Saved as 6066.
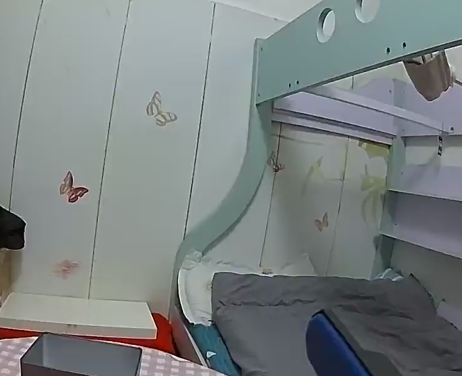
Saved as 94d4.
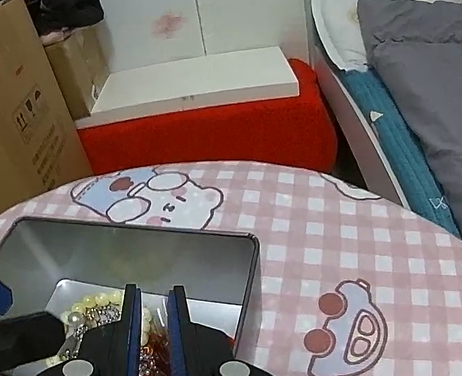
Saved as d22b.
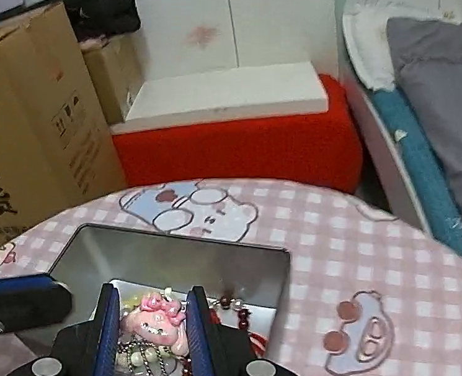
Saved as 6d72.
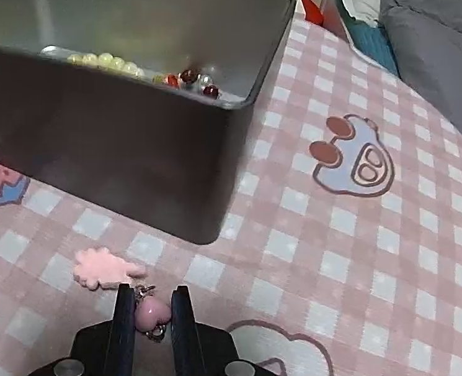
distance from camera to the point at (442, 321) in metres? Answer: Depth: 0.14 metres.
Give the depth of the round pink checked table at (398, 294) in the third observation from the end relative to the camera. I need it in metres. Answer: Somewhere near 0.22 metres.
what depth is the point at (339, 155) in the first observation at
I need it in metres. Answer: The point at (339, 155) in the first observation sits about 1.93 metres away.
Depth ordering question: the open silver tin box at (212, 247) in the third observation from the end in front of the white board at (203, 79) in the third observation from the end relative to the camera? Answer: yes
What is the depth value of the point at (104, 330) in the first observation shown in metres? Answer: Roughly 1.31 metres.
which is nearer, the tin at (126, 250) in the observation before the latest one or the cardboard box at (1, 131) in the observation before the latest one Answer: The tin is closer to the camera.
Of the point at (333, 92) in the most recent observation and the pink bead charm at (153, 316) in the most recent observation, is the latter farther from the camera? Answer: no
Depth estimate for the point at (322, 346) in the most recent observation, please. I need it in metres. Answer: Around 0.13 metres.
